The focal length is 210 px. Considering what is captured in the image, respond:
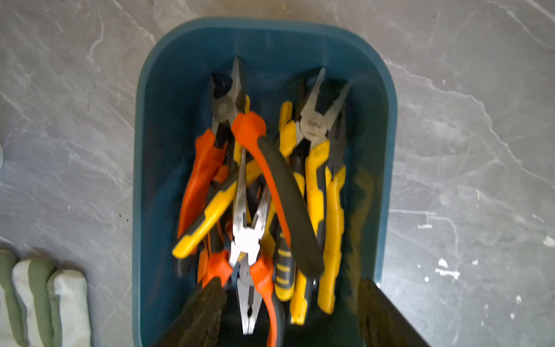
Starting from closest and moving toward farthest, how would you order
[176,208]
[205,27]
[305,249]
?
1. [305,249]
2. [205,27]
3. [176,208]

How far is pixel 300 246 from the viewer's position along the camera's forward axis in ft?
0.34

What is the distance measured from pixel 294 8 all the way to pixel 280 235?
0.18 meters

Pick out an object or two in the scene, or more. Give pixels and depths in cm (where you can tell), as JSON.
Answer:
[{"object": "white-and-green glove", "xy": [34, 297]}, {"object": "storage box", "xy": [154, 135], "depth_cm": 14.8}]

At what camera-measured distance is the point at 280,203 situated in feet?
0.37

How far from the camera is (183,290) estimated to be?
0.19 metres

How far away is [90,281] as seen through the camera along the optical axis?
0.23m

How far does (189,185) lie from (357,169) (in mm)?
132

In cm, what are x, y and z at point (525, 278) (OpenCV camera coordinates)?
(23.8, 9.5, 19.1)

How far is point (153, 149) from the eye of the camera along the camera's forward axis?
14.7 centimetres

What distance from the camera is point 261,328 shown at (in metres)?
0.20

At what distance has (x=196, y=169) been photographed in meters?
0.16

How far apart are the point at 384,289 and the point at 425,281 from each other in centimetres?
4.1

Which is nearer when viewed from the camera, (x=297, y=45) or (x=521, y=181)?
(x=297, y=45)

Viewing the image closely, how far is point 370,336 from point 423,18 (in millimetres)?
231

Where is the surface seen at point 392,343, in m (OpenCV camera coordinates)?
(0.035, 0.048, 0.063)

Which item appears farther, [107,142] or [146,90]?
[107,142]

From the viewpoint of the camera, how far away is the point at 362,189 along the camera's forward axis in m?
0.16
